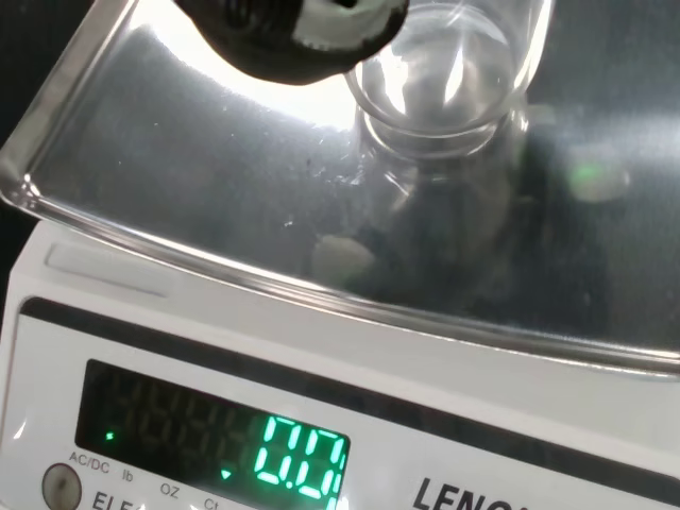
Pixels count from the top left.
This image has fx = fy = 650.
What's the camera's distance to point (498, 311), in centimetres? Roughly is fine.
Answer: Approximately 16 cm.
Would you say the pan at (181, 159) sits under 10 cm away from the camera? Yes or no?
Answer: No.
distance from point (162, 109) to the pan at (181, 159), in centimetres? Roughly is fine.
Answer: Around 2 cm.
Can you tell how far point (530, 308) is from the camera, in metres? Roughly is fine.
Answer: 0.16 m.
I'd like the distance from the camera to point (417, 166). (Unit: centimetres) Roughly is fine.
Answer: Roughly 18 cm.
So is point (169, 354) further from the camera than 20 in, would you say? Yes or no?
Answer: No.
